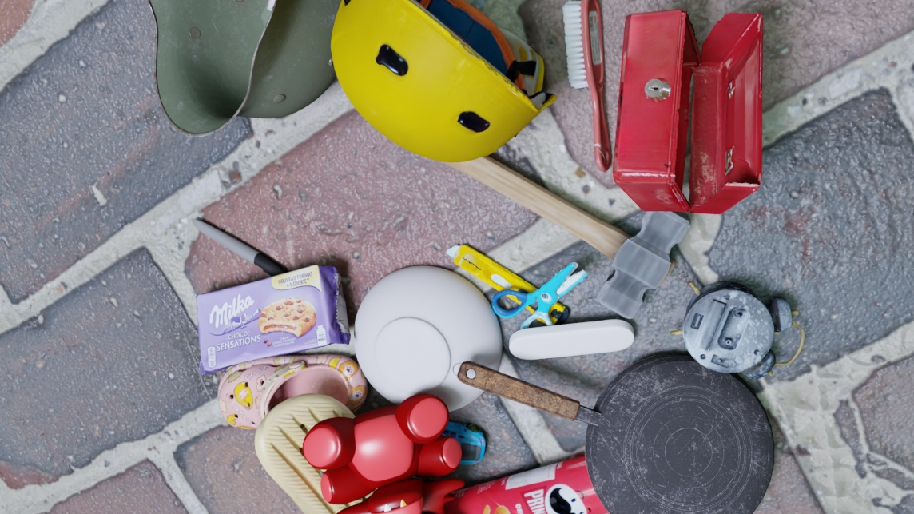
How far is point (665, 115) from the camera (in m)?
0.60
